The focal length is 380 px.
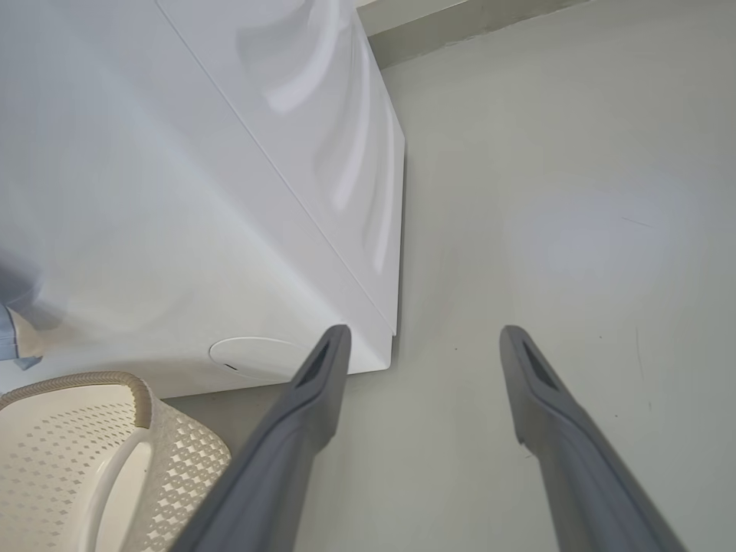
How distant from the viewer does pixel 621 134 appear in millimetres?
439

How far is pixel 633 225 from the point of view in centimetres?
36.4

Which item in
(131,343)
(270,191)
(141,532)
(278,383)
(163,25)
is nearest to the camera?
(163,25)

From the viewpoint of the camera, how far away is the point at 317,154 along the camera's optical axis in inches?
11.63

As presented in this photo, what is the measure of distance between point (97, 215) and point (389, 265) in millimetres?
265

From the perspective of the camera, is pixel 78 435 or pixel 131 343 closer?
pixel 131 343

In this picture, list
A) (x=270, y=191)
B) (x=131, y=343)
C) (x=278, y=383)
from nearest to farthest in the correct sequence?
(x=270, y=191)
(x=131, y=343)
(x=278, y=383)

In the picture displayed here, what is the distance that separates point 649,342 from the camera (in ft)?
0.969

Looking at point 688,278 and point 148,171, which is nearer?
point 148,171

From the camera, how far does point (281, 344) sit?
0.342 m

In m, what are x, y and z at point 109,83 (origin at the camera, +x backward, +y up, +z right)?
(-0.157, 0.077, -0.103)

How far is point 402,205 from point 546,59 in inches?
15.14

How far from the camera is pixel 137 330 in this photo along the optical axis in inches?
13.19

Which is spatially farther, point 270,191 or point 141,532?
point 141,532

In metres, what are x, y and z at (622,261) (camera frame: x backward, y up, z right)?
(-0.348, 0.015, 0.260)

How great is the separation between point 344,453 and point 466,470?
0.123m

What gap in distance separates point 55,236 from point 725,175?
1.925 ft

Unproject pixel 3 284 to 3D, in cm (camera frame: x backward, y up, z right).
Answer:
(-31.5, -0.6, -28.7)

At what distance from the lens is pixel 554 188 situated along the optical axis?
439mm

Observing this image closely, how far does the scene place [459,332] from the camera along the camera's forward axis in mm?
388

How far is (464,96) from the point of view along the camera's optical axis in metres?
0.629

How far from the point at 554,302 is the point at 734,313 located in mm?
148

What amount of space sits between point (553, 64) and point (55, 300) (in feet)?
2.332
